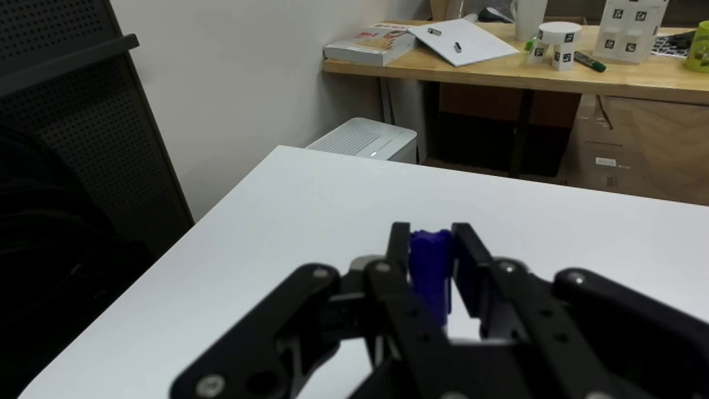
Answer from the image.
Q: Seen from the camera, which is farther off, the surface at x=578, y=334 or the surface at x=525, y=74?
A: surface at x=525, y=74
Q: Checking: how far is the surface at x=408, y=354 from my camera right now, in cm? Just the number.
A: 8.3
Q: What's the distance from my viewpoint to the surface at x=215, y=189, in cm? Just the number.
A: 101.4
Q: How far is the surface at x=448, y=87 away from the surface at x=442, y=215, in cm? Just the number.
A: 144.8
